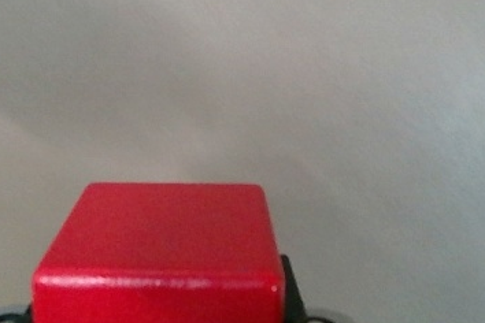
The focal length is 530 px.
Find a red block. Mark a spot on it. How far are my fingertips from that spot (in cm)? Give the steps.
Where the fingertips would meet: pixel (174, 303), depth ~ 16.4 cm
Red block: pixel (159, 275), depth ~ 10.4 cm
Forward = object depth - fingertip depth = 10.4 - 16.4 = -6.0 cm
Right of the fingertips ~ 0.1 cm
Down from the fingertips ~ -2.8 cm
Total distance = sqrt(forward**2 + right**2 + down**2) = sqrt((-6.0)**2 + 0.1**2 + (-2.8)**2) = 6.6 cm
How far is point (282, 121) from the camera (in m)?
0.238
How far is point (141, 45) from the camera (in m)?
0.236
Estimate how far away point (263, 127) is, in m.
0.240
